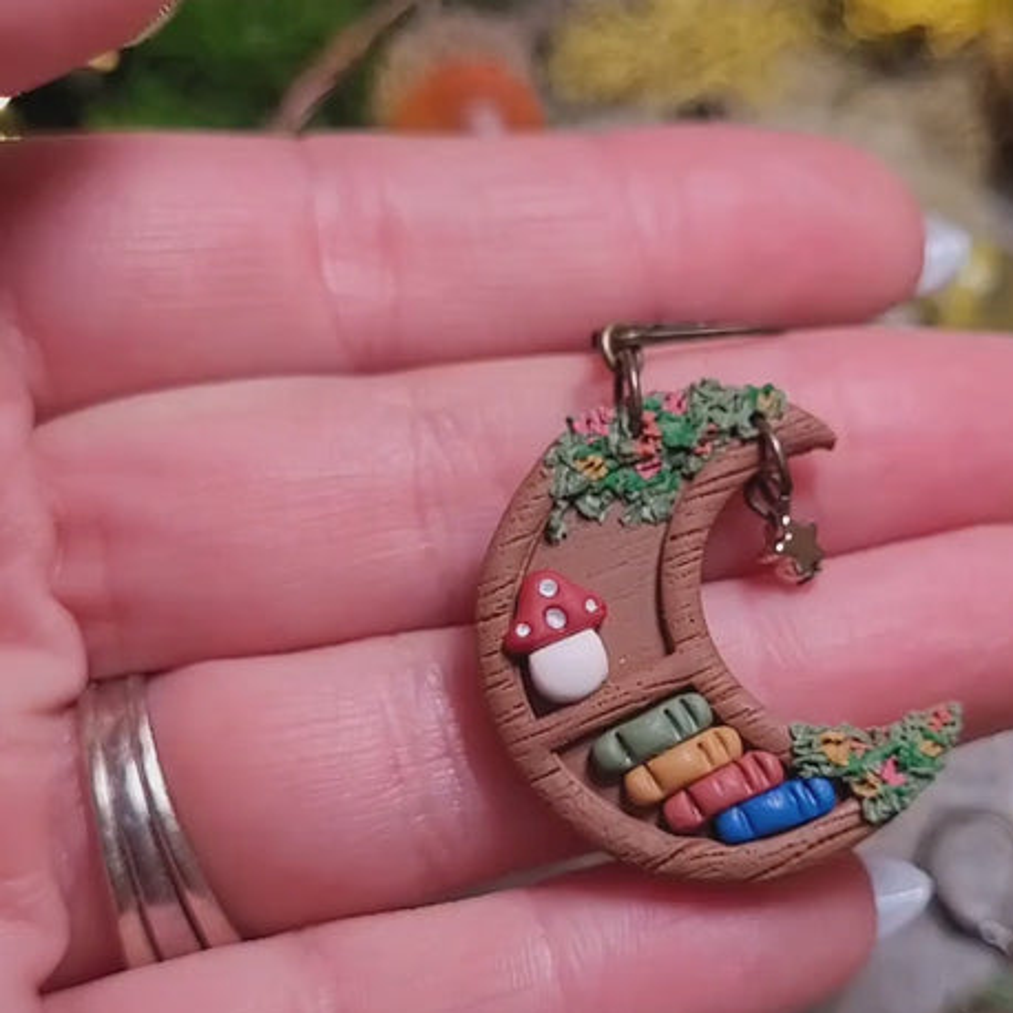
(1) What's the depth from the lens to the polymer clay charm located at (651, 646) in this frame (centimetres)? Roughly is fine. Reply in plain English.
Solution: Roughly 19 centimetres.
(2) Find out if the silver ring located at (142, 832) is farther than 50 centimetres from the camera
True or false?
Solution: False.
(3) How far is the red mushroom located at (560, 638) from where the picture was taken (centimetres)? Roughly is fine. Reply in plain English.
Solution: The red mushroom located at (560, 638) sits about 18 centimetres away.
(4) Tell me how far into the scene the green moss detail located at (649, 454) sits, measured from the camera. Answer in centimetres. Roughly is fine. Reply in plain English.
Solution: I'd estimate 19 centimetres.
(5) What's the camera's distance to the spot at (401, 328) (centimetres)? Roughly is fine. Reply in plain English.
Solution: About 20 centimetres from the camera.
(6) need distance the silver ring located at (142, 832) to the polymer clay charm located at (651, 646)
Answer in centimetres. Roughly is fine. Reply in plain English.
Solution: ~4 centimetres
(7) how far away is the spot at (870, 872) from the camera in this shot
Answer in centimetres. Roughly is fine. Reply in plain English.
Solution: Roughly 19 centimetres from the viewpoint.
